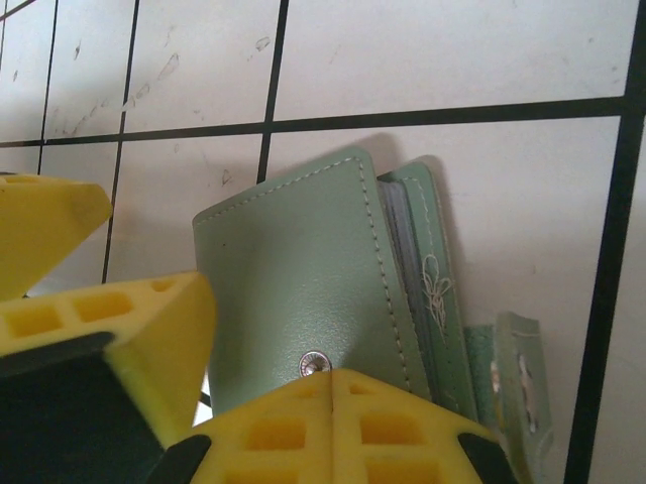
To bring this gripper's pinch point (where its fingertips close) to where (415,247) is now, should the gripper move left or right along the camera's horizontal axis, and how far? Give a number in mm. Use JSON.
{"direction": "right", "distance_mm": 21}

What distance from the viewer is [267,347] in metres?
0.110

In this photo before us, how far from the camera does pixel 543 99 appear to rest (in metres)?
0.087

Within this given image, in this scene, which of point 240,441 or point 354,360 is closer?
point 240,441

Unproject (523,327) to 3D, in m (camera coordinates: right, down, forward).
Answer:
(0.043, 0.017, 0.084)

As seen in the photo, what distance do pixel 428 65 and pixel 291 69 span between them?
0.048m

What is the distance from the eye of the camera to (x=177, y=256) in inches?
6.39

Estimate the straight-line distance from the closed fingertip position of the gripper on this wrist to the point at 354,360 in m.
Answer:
0.009

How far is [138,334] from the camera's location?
0.073 m

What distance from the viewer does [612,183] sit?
79mm

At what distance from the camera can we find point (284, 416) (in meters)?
0.070

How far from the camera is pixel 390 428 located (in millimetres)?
71

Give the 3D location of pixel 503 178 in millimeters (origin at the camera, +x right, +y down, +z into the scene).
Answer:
(42, -15, 91)

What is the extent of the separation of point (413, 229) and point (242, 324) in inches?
2.18

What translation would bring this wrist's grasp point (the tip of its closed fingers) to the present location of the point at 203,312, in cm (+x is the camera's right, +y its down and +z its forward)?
(-3.2, -1.8, 0.6)

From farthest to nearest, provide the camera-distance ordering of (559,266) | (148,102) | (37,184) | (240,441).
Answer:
(148,102) > (37,184) > (559,266) > (240,441)

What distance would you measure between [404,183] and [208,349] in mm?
65

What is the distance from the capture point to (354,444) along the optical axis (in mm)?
61

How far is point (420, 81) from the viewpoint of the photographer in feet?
0.342

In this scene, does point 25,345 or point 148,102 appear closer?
point 25,345

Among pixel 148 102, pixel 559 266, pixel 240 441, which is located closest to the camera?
pixel 240 441

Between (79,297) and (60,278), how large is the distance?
0.176m

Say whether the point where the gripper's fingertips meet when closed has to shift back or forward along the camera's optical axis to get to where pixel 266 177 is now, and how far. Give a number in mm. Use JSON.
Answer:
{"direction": "forward", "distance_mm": 42}

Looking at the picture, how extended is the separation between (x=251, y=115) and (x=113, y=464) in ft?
0.363

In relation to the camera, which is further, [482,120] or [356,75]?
[356,75]

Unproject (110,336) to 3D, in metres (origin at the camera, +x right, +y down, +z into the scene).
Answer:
(-0.038, 0.016, 0.071)

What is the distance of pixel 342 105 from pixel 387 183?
3.1 centimetres
